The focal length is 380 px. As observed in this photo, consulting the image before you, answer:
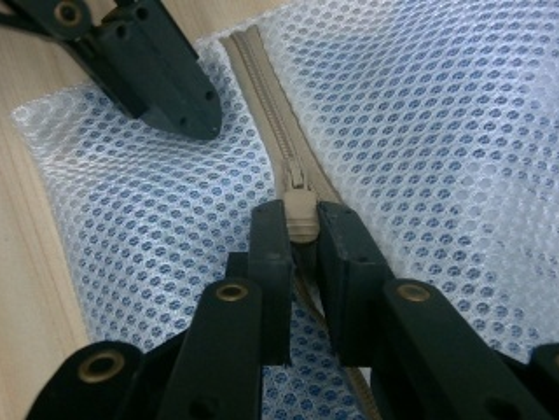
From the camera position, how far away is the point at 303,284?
3.72 inches

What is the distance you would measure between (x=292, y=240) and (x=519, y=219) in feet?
0.193

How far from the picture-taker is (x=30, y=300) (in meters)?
0.127

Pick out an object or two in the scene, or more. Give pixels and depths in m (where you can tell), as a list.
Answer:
- closed zipper teeth [261,84]: 0.131 m
- white mesh bag [458,149]

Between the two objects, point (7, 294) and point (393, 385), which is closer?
point (393, 385)

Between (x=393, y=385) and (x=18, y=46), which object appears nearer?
(x=393, y=385)

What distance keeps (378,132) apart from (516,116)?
0.119 ft

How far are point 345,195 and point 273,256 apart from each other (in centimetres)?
4.2

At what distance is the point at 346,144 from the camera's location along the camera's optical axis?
109 mm

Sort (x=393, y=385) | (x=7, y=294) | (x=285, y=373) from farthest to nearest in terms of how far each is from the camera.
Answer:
1. (x=7, y=294)
2. (x=285, y=373)
3. (x=393, y=385)

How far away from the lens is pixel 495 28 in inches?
4.98

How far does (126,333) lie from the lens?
9.3 cm

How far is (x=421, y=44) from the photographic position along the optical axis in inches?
5.04

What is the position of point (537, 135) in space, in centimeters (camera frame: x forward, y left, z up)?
(10.3, -6.9, 2.0)

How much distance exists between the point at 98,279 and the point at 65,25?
0.210 ft

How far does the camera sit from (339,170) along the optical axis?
0.109 m

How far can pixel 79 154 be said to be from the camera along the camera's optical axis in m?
0.128

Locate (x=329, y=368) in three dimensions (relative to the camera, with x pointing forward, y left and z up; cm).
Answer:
(8.9, -1.2, -3.7)
